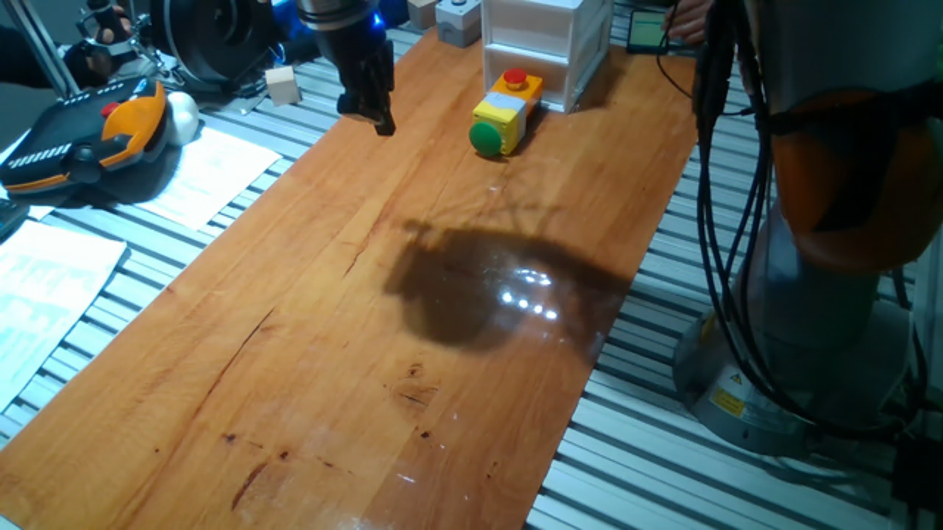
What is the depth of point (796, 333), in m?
0.661
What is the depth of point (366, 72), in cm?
75.4
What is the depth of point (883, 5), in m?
0.440
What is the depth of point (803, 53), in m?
0.476
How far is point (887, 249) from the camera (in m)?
0.494
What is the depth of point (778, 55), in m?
0.491
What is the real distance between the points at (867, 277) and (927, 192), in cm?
7.5
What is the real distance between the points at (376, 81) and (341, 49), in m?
0.068
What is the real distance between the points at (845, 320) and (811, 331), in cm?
3.3
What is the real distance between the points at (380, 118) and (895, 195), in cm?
54.3
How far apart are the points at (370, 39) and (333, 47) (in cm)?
4.0
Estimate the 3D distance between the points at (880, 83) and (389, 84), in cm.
52.9
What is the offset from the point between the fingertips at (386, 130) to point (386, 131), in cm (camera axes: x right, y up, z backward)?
0.2, -0.5, 1.6
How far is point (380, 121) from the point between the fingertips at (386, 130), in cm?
3.5
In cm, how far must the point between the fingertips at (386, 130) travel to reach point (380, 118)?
3.6
